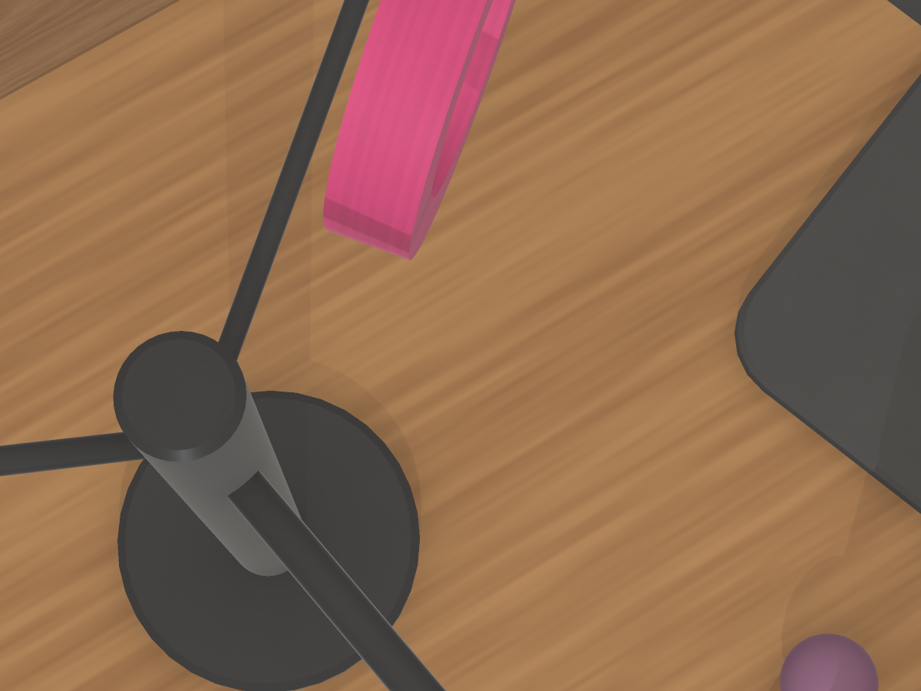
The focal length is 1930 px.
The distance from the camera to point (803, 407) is 68.5 cm.
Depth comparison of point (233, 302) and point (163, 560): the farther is point (163, 560).
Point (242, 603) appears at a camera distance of 66.0 cm.
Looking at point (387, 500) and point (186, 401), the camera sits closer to point (186, 401).
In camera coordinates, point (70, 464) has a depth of 41.4 cm.
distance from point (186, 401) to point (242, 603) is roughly 29.8 cm
